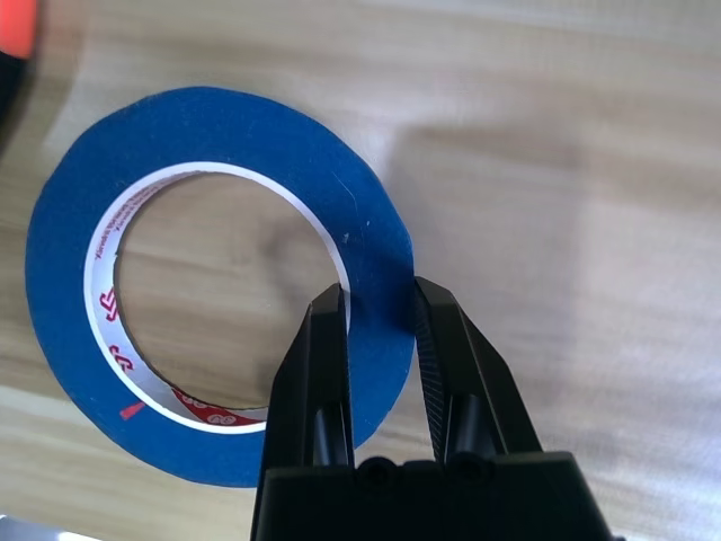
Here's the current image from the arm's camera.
What's the depth to point 128,212? Answer: approx. 155 millimetres
What's the depth to the blue tape roll at 214,147? Answer: approx. 141 millimetres
What's the depth to point 208,227? Answer: approx. 157 millimetres
